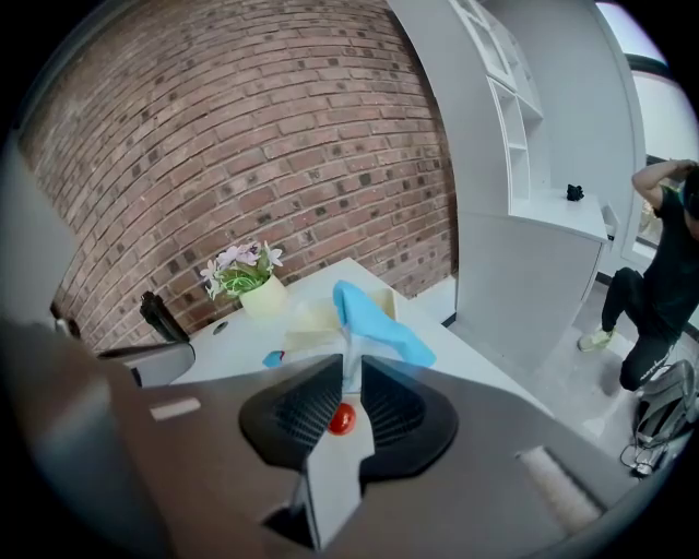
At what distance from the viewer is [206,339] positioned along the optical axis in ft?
1.240

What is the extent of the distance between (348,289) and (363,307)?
15 millimetres

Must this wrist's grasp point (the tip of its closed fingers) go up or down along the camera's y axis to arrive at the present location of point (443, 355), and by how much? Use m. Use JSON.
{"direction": "down", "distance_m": 0.051}

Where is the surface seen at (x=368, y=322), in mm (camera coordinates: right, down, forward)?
(10, 31, 106)

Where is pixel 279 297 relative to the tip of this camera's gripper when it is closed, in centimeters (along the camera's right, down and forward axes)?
(-18.9, 0.5, 30.4)

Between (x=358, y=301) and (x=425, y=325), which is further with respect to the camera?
(x=425, y=325)

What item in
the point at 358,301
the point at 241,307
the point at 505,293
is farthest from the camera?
the point at 505,293

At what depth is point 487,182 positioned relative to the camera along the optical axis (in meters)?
0.457

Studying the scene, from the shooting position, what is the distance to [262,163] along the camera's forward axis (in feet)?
1.259

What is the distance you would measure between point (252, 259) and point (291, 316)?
169 millimetres

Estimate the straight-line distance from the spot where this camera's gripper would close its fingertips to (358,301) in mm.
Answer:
37

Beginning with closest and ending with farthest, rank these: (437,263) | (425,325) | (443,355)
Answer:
1. (443,355)
2. (425,325)
3. (437,263)

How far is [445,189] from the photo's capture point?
0.661m

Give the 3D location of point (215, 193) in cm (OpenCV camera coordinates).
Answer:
(-39.4, -23.5, 36.1)

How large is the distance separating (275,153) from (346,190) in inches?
9.79

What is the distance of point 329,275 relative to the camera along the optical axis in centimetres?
48.2

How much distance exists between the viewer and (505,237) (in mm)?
490

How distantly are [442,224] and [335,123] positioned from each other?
2.074ft

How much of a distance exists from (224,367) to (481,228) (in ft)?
3.126

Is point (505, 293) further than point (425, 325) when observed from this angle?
Yes

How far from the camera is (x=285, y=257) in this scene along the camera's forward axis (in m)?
0.510

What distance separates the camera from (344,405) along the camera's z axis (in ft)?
0.392

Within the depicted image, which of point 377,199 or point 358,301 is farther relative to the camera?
point 377,199

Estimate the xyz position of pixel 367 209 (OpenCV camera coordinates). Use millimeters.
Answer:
(51, -237, 561)

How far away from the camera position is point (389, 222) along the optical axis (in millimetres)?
613

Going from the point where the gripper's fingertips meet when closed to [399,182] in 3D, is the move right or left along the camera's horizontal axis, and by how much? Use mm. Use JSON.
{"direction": "right", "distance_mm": 183}

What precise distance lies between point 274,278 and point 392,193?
0.505m
